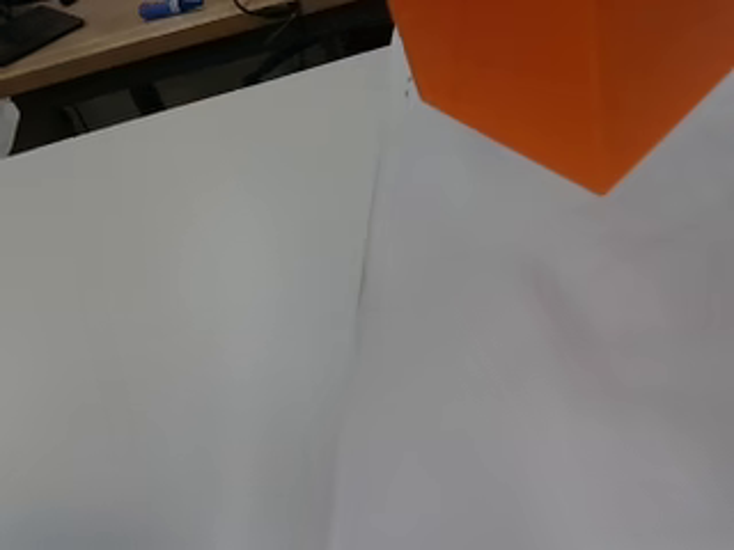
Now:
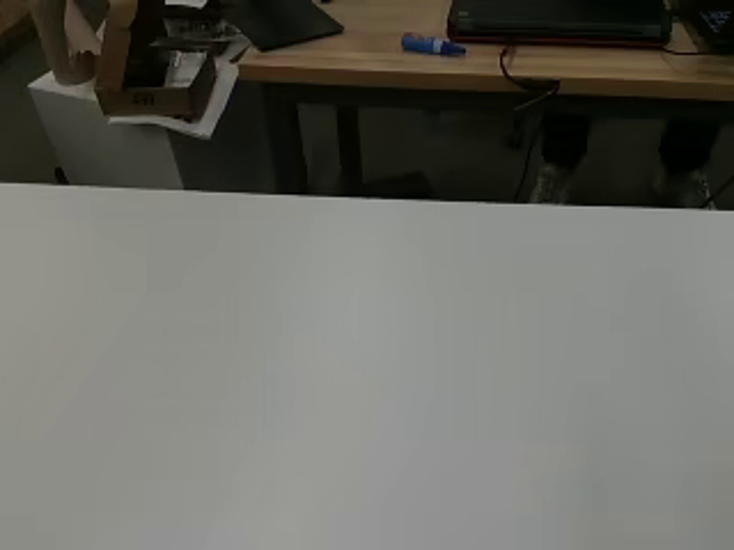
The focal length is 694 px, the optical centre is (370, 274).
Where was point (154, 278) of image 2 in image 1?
out of view
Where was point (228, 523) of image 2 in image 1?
out of view
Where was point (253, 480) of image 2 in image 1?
out of view
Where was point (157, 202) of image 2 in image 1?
out of view
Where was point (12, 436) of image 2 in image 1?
out of view
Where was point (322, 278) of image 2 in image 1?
out of view
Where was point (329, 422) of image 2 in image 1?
out of view
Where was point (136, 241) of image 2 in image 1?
out of view
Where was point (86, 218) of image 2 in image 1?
out of view
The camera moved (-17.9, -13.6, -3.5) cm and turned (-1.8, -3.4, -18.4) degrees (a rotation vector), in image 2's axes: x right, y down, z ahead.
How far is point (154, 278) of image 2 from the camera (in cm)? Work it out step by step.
Same point in image 1: out of view, so can't triangulate
Depth by eye ≈ 58.1 cm
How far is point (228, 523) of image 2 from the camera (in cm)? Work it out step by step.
Same point in image 1: out of view, so can't triangulate
Depth by eye ≈ 42.2 cm
